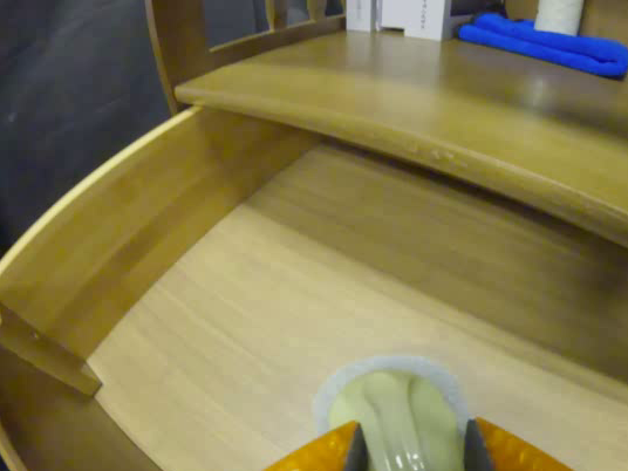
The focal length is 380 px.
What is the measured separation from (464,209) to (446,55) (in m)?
0.138

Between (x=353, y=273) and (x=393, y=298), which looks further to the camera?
(x=353, y=273)

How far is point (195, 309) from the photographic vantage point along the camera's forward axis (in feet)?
0.851

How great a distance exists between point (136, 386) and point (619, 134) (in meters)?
0.329

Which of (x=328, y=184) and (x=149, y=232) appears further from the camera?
(x=328, y=184)

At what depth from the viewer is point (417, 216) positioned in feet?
0.930

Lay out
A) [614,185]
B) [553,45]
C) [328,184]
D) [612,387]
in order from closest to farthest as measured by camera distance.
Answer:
1. [614,185]
2. [612,387]
3. [553,45]
4. [328,184]

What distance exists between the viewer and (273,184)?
348mm

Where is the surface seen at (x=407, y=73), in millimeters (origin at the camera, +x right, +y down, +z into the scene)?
(46, -108, 194)

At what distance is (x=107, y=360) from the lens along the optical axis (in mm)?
241

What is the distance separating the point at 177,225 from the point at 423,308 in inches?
7.72

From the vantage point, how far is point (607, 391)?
145 millimetres

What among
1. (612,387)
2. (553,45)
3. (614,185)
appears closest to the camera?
(614,185)

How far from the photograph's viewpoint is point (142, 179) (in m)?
0.239

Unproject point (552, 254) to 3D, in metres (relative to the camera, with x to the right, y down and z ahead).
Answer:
(0.166, 0.013, 0.228)

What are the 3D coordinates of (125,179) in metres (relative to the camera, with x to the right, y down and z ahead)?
(-0.129, -0.045, 0.228)

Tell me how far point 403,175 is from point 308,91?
0.166m

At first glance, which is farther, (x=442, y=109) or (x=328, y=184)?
(x=328, y=184)

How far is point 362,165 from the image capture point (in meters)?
0.349

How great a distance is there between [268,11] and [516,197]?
27.5cm

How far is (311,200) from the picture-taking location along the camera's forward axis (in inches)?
12.62

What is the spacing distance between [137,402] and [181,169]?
18.4cm

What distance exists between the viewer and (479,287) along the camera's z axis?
0.222 meters
